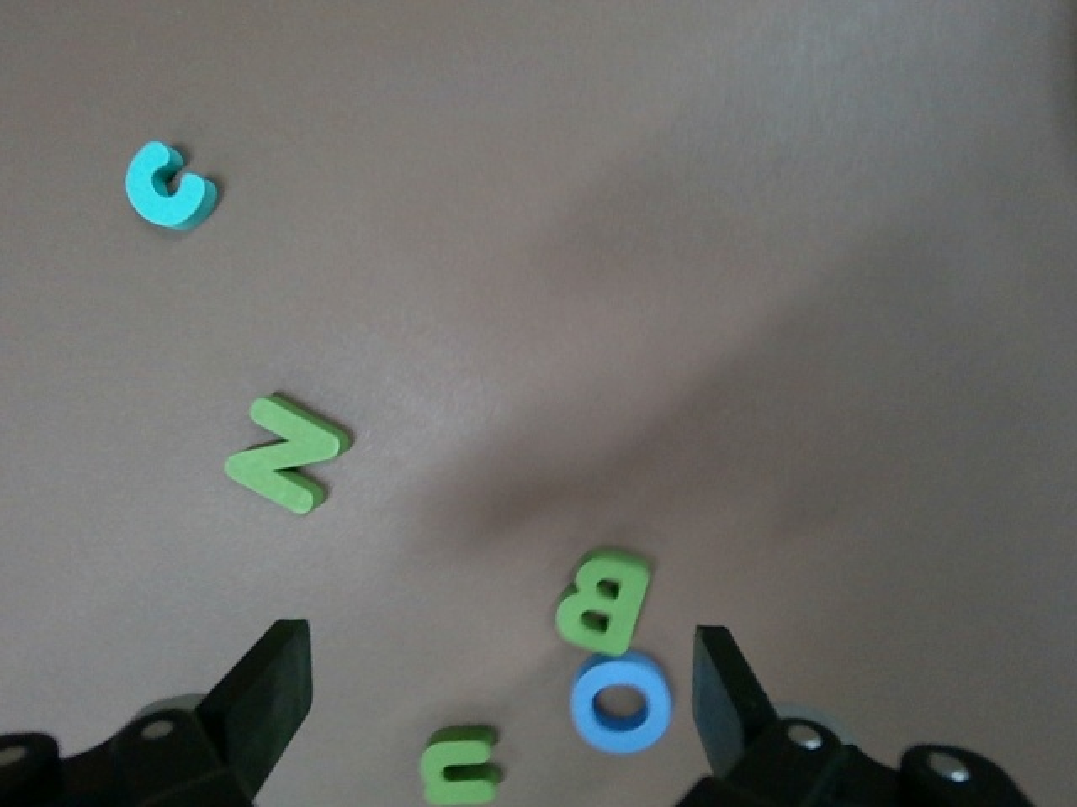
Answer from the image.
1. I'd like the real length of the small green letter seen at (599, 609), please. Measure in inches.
1.3 inches.
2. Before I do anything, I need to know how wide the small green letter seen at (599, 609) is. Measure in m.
0.023 metres.
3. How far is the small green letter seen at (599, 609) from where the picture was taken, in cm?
20.8 centimetres.
